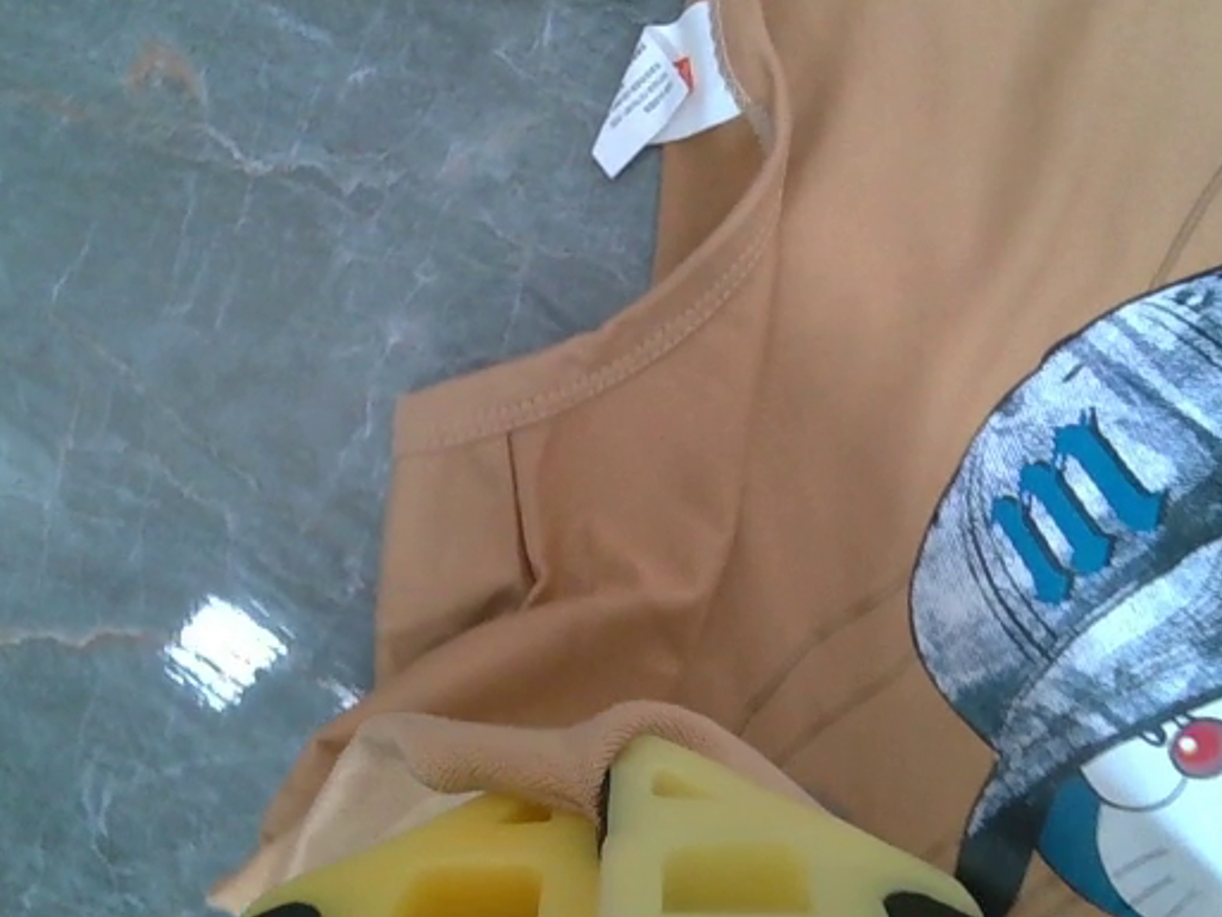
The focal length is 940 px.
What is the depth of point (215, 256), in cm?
21.4
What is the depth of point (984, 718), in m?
0.215
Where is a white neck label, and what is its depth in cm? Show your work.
Position in the image: (656, 94)
Endpoints: (635, 47), (680, 139)
Size in the image = √((680 − 635)² + (139 − 47)²) = 102 px
Actual size ≈ 2.2 cm
Distance = focal length × actual size / size in the image = 940 × 2.2 / 102 = 20.3 cm
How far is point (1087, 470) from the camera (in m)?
0.209
